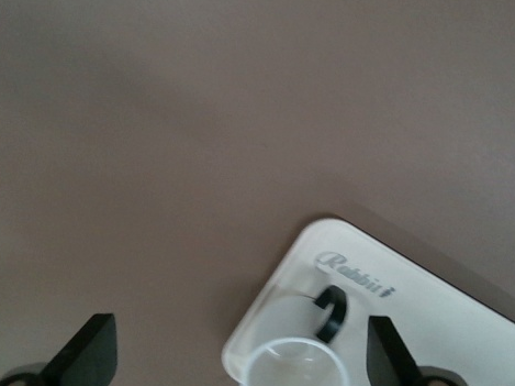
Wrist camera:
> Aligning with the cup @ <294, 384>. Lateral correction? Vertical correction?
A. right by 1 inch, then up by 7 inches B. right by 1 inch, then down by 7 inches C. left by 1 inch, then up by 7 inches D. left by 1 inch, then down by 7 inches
B
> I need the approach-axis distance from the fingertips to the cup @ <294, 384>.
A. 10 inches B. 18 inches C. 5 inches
A
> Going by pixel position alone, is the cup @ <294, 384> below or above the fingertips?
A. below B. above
A
